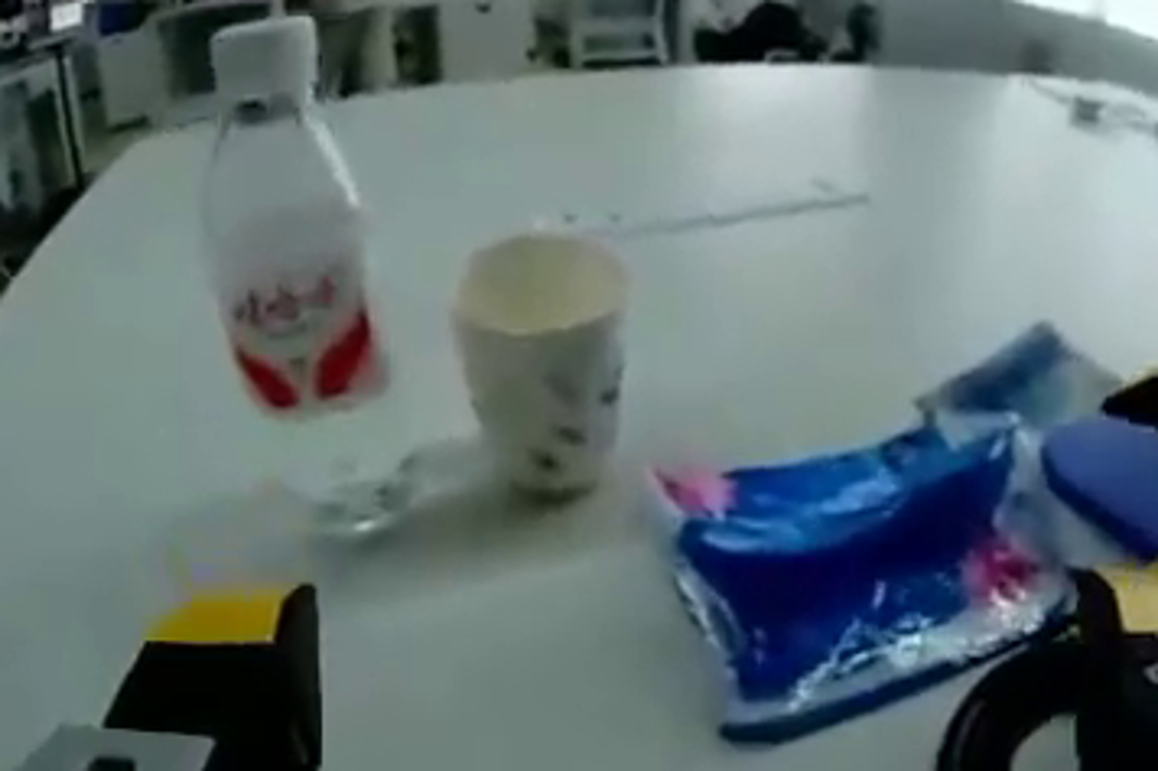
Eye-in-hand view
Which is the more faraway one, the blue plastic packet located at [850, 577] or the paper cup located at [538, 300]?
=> Probably the paper cup.
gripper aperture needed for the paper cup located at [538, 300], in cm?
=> I'd say 5.3 centimetres.
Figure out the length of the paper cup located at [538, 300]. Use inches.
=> I'd say 3.8 inches.
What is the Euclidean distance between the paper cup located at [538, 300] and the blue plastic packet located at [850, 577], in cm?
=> My estimate is 14.7 centimetres.
